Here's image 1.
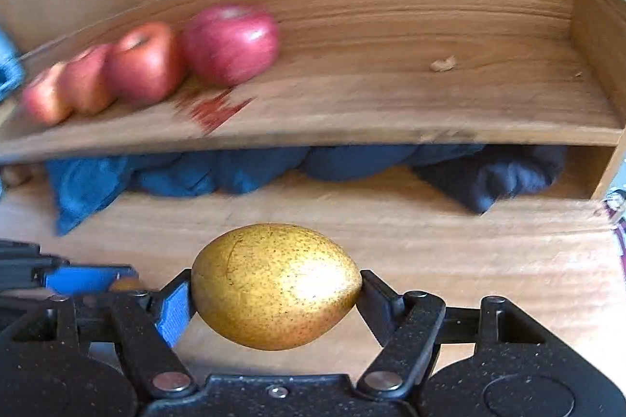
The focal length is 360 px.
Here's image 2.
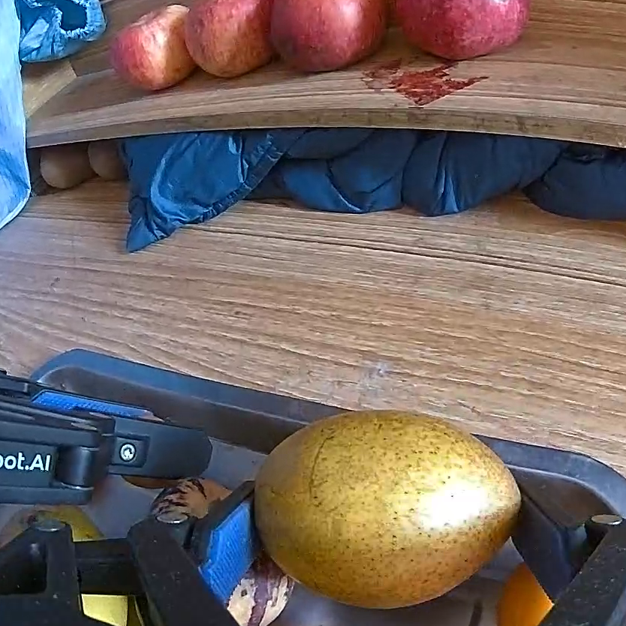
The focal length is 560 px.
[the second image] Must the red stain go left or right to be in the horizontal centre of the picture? left
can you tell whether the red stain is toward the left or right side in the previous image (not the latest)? left
